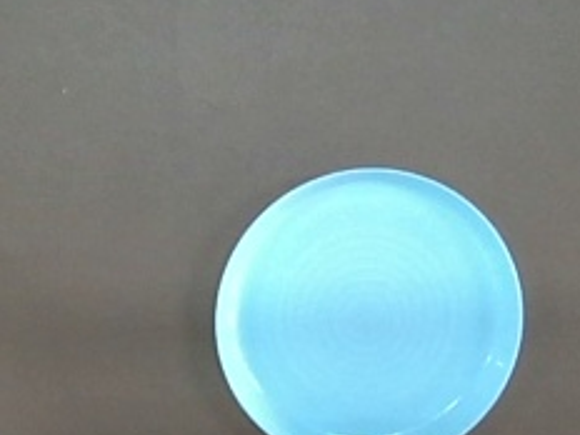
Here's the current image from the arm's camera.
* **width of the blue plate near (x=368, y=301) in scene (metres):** 0.183
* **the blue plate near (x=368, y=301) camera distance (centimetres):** 59.1
